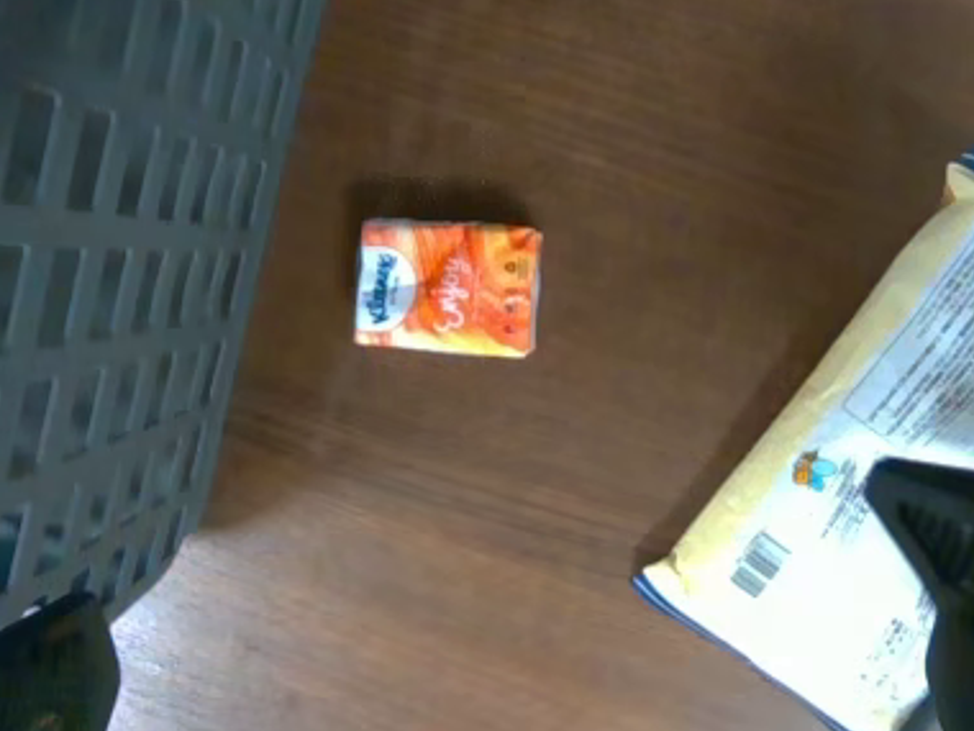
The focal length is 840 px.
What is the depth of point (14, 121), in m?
0.18
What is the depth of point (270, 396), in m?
0.39
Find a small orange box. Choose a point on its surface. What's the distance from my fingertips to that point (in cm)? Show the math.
Where the fingertips would meet: at (519, 635), depth ~ 9.5 cm
Small orange box: at (449, 273), depth ~ 34.2 cm
Forward = object depth - fingertip depth = 34.2 - 9.5 = 24.7 cm
Right of the fingertips ~ -3.1 cm
Down from the fingertips ~ -6.1 cm
Distance = sqrt(forward**2 + right**2 + down**2) = sqrt(24.7**2 + (-3.1)**2 + (-6.1)**2) = 25.6 cm
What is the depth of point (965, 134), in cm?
33.5
